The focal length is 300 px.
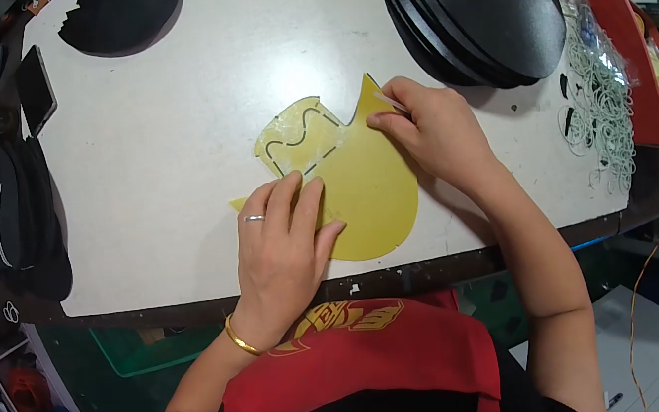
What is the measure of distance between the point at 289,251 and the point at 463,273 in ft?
0.696

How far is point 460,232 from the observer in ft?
1.042

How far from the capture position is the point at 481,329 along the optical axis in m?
0.202

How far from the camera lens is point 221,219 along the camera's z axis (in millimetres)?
319

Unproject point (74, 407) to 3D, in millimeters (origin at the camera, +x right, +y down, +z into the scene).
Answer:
(-1534, 1208, 1020)

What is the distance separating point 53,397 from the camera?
3.109 feet

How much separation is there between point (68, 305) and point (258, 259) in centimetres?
37.0

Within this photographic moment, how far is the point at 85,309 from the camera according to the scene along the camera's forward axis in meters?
0.327

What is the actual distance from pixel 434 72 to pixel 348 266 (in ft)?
0.777

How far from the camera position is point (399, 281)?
33.0 cm

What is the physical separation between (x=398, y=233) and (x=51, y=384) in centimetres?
208.3

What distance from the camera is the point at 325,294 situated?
332 millimetres

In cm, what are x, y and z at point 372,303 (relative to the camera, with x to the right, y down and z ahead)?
(4.3, 9.1, 27.6)

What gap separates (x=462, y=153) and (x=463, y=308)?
0.313 meters

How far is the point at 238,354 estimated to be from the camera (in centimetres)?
26.7

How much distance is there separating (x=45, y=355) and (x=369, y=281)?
2.007 meters

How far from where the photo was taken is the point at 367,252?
319mm

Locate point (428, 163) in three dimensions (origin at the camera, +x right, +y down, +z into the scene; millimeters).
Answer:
(87, -38, 252)
